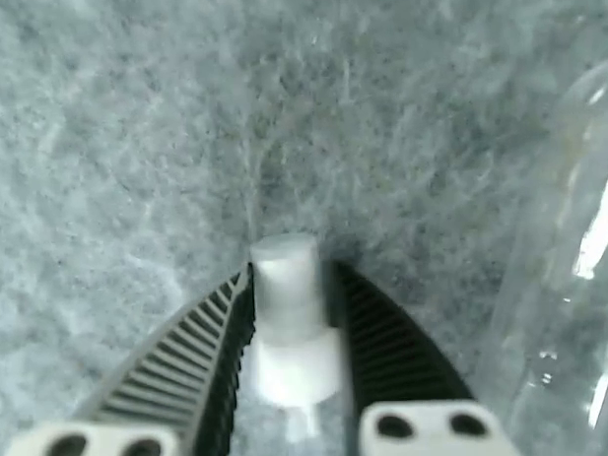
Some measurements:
- Give me the depth of point [468, 163]. (Unit: meters) Just the number.
= 0.115
- Compare the depth of point [568, 190] and point [2, 384]; which is closer to the camera?
= point [568, 190]
- Along the viewing direction, how far away is point [512, 334], in meters? Just the number.
= 0.126
